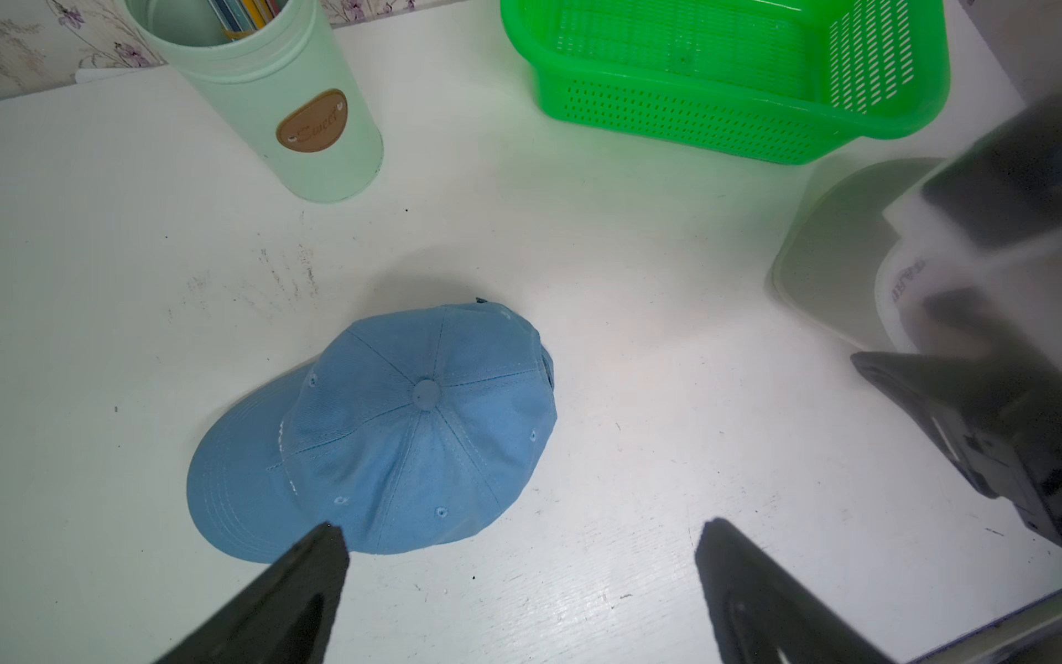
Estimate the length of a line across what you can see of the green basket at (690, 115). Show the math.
True size ≈ 34.1 cm
Edge pixels: (535, 82), (950, 82)
Size in the image = 950 − 535 = 415 px
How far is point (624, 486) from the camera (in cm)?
32.1
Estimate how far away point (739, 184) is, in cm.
38.7
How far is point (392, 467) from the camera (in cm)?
21.3
